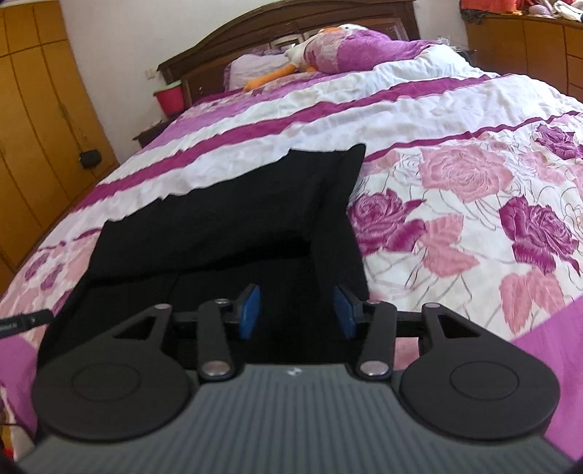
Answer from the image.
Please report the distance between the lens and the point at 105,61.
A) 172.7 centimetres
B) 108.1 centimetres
A

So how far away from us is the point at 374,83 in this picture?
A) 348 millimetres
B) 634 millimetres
B

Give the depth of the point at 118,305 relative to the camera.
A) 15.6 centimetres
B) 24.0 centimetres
B

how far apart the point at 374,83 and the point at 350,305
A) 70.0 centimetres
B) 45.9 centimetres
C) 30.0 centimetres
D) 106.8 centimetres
A

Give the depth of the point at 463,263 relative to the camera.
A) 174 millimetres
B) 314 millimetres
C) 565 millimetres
A

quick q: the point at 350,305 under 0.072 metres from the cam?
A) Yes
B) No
B

